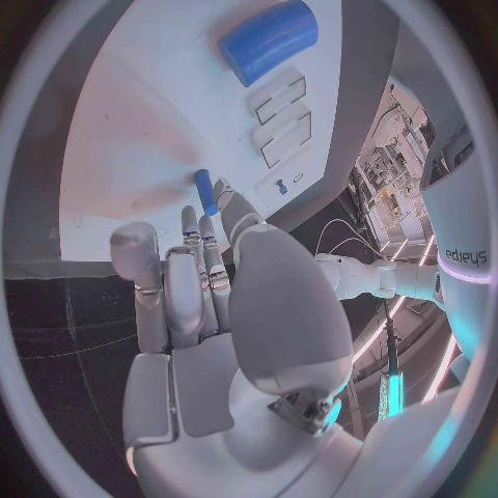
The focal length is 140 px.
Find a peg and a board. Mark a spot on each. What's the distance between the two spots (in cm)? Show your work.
Peg: pixel (205, 192), depth ≈ 12.9 cm
Board: pixel (135, 136), depth ≈ 7.8 cm
Gap in the image plane ≈ 5.8 cm
Depth gap = 12.9 − 7.8 = 5.1 cm
Straight-line distance = √(gap in the image plane² + depth gap²) = √(5.8² + 5.1²) = 7.7 cm
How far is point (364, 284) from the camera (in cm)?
34.4
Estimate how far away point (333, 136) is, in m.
0.199
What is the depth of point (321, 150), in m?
0.220
